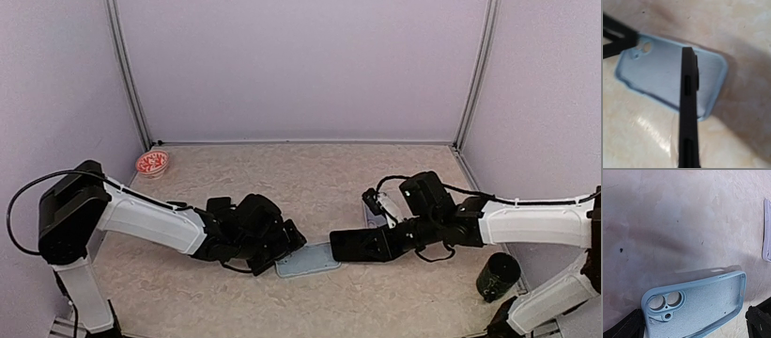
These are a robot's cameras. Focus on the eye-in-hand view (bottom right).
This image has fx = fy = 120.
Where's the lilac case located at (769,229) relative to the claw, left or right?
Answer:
right
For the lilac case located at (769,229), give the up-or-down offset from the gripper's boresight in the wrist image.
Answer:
up 27 millimeters
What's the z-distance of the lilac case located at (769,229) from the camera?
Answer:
260 millimeters
